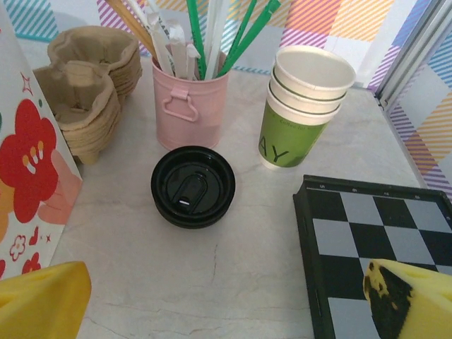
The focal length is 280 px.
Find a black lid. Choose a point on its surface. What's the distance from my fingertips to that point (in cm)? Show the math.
Where the fingertips would meet: pixel (227, 275), depth ≈ 9.3 cm
Black lid: pixel (192, 186), depth ≈ 31.4 cm
Ahead = object depth - fingertip depth = 31.4 - 9.3 = 22.1 cm
Right of the fingertips ≈ -3.6 cm
Down from the fingertips ≈ -1.7 cm
Distance = √(ahead² + right² + down²) = √(22.1² + (-3.6)² + (-1.7)²) = 22.5 cm
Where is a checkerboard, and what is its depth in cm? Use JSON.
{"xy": [374, 240], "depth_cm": 28.3}
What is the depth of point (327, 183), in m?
0.326
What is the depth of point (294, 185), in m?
0.372
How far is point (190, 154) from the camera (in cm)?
31.6
